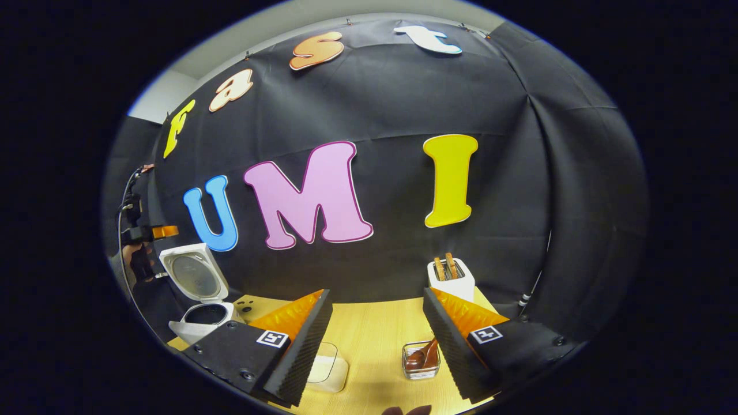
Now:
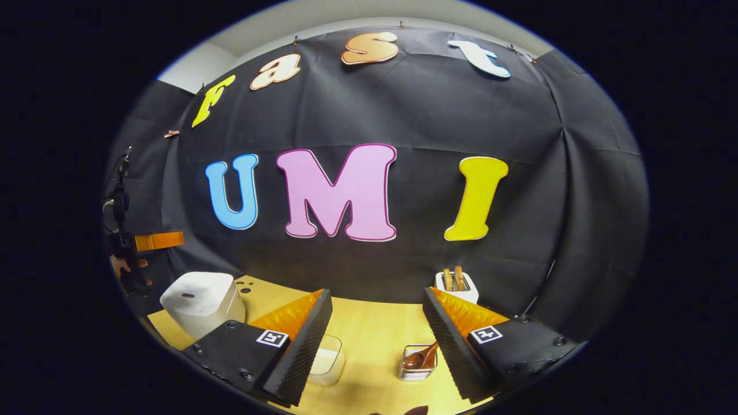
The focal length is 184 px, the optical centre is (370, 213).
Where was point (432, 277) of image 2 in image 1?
[424, 269]
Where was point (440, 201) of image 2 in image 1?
[412, 188]
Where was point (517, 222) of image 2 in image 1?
[500, 197]
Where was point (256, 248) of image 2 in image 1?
[245, 266]
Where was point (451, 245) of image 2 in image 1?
[435, 232]
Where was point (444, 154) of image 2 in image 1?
[406, 140]
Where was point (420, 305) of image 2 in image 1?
[419, 300]
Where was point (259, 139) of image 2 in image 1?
[224, 159]
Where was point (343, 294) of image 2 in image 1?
[339, 299]
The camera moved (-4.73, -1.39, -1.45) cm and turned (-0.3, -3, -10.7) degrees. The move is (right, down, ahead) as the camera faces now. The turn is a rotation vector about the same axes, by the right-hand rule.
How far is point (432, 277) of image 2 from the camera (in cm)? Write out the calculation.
Same point in image 1: (424, 269)
Lens distortion: too large to triangulate
Estimated depth ≈ 58.3 cm
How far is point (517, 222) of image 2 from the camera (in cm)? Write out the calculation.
Same point in image 1: (500, 197)
Lens distortion: too large to triangulate
Estimated depth ≈ 46.6 cm
